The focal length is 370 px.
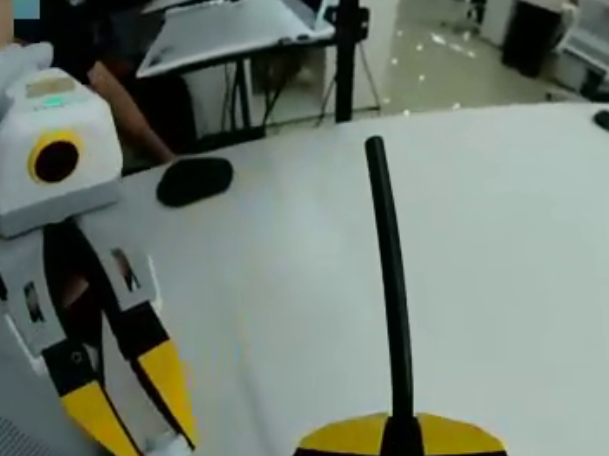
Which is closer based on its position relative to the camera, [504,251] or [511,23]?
[504,251]

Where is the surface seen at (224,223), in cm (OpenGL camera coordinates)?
(-9.1, 0.5, -40.4)

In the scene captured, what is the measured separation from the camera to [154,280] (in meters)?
0.174

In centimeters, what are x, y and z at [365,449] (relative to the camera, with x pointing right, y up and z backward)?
(1.2, -5.4, -7.6)

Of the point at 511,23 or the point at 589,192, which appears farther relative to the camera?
the point at 511,23

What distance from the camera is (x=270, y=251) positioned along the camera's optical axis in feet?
1.220

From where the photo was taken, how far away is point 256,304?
1.073ft

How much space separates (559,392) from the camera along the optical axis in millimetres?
235

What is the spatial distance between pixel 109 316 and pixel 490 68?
3509 mm

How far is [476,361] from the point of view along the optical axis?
26.9 centimetres

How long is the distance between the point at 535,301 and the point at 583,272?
0.090m

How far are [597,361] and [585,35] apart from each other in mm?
2720

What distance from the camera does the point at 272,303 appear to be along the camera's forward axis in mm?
328

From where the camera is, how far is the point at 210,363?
28.8 centimetres

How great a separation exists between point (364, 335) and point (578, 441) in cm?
21.2

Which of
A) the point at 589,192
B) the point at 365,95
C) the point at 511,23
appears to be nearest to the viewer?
the point at 589,192

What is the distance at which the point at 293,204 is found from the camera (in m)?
0.420

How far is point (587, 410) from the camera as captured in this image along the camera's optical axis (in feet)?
0.711

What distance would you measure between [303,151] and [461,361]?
339 mm

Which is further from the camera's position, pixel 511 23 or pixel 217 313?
pixel 511 23

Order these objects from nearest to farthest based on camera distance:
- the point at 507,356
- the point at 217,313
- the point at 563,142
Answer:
the point at 507,356 < the point at 217,313 < the point at 563,142

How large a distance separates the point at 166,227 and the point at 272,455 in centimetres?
27.3

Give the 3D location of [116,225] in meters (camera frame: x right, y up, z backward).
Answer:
(-0.101, 0.002, -0.178)
